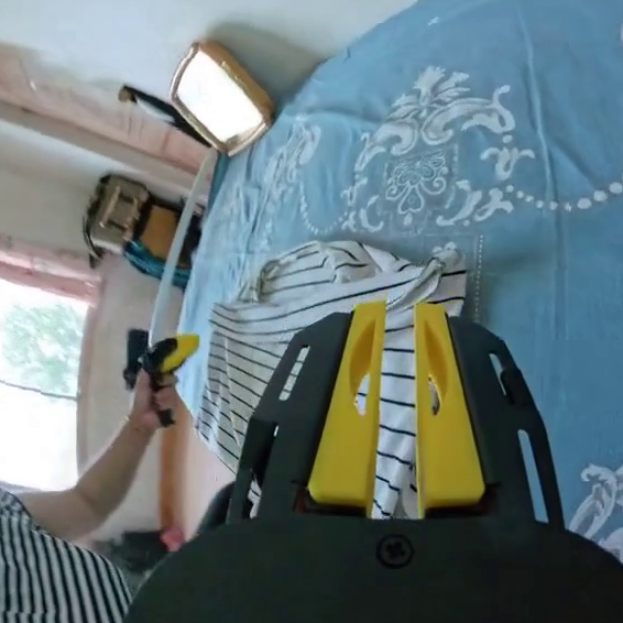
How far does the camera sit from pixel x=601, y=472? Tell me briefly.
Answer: Around 14.1 cm.
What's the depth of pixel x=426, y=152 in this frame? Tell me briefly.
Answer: The depth is 38.1 cm.
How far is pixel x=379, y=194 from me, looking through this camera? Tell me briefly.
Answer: It's about 44.7 cm away.
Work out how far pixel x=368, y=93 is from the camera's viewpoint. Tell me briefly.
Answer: Approximately 54.6 cm.
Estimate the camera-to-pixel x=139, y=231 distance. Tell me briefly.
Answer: Roughly 276.5 cm.
